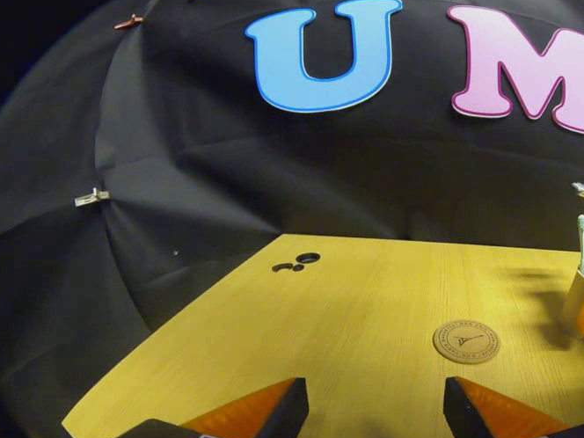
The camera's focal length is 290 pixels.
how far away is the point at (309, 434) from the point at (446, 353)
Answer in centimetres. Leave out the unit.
19

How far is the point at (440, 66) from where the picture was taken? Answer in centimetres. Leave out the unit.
40

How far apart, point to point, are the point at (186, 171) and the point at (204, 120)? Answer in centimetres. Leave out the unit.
15

